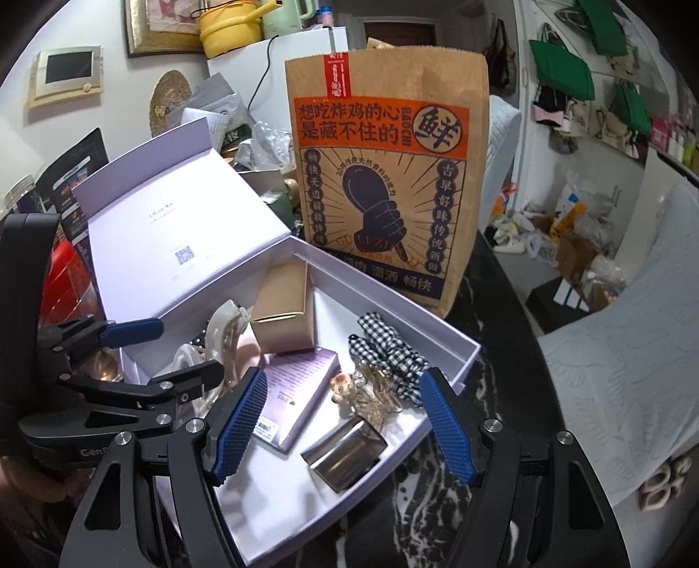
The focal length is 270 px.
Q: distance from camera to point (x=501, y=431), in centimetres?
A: From where the picture was taken, point (x=501, y=431) is about 6.8 cm away.
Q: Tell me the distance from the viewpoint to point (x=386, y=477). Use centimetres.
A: Point (x=386, y=477) lies at roughly 15.6 cm from the camera.
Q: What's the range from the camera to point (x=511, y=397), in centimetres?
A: Point (x=511, y=397) sits 18.2 cm from the camera.
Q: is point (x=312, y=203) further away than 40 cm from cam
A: no
